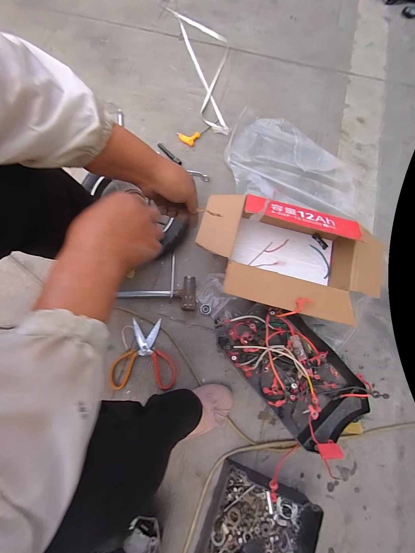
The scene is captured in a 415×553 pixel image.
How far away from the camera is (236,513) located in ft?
1.835

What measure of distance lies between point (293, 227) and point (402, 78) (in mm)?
914

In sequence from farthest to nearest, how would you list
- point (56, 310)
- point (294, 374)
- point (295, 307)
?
point (294, 374)
point (295, 307)
point (56, 310)

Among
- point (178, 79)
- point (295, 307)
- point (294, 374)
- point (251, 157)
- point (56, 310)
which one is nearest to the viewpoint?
point (56, 310)

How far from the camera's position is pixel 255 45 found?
1.149 metres

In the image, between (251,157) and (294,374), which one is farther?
(251,157)

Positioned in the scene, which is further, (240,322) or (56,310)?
(240,322)

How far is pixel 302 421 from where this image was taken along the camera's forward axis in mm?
639

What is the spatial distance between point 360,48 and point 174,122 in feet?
3.361

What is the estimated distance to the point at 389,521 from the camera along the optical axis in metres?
0.581

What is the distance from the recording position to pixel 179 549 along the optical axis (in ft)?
1.826

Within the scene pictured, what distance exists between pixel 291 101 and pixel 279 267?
0.793 metres

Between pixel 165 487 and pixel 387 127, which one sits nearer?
pixel 165 487

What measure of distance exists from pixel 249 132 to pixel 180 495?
1.175m

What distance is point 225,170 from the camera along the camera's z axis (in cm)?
89.2

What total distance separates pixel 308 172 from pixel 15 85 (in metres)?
0.894

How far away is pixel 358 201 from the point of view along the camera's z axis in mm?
867

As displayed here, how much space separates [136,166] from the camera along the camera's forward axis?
0.328 meters

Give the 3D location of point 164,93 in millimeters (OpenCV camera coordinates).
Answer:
(-183, -777, 1042)

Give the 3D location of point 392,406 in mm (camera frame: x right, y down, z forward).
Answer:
(503, 354, 665)

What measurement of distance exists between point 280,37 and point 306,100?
41.5cm

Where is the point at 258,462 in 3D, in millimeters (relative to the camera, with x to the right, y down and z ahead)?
(129, 464, 612)

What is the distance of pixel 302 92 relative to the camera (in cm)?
106.8
